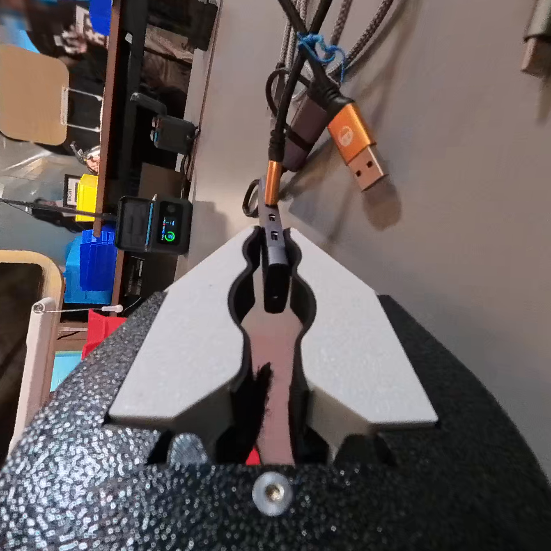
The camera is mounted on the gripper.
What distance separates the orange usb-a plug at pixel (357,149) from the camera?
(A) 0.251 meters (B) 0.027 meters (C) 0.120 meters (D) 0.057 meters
C
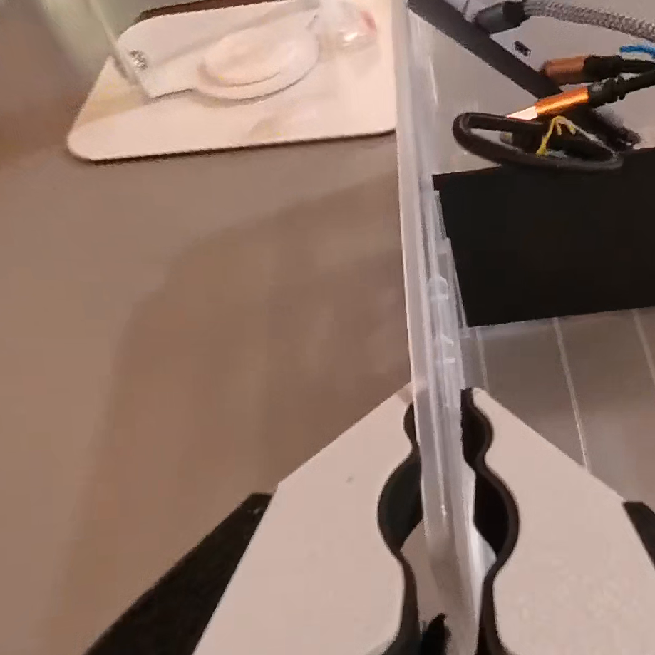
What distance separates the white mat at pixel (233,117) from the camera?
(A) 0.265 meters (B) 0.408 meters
B
